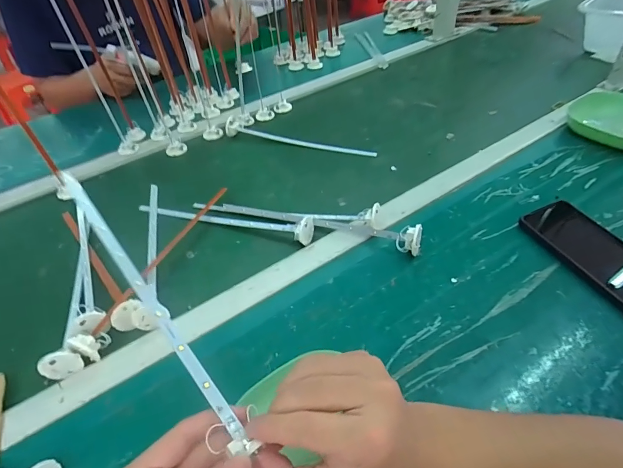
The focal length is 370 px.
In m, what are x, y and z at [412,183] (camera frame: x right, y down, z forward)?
(0.159, -0.080, 0.577)

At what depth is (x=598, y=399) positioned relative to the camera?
0.331m

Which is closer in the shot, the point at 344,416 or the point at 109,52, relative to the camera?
the point at 344,416

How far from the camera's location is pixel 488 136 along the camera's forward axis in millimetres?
648

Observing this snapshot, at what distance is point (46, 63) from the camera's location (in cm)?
100.6

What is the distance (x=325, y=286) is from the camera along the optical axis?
0.438 m

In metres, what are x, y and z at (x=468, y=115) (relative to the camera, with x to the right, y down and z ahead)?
(0.308, -0.232, 0.720)

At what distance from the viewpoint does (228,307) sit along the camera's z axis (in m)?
0.430

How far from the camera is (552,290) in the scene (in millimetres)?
410

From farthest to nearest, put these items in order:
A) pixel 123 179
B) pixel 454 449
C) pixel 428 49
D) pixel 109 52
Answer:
pixel 428 49
pixel 109 52
pixel 123 179
pixel 454 449

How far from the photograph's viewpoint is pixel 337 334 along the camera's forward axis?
0.393 meters

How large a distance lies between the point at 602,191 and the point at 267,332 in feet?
1.636

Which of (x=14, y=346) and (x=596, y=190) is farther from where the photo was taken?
(x=596, y=190)

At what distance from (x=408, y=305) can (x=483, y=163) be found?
29.8 centimetres

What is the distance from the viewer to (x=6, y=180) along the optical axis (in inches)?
26.66

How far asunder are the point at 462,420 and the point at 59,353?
387mm

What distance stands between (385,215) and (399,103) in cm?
36.5

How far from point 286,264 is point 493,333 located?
0.247 metres

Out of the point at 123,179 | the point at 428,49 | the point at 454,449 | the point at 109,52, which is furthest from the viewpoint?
the point at 428,49

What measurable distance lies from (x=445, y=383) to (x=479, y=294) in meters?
0.118

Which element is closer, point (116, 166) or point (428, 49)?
point (116, 166)

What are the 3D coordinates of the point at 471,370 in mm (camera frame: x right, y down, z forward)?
(154, 132, 356)

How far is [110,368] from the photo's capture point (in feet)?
1.279
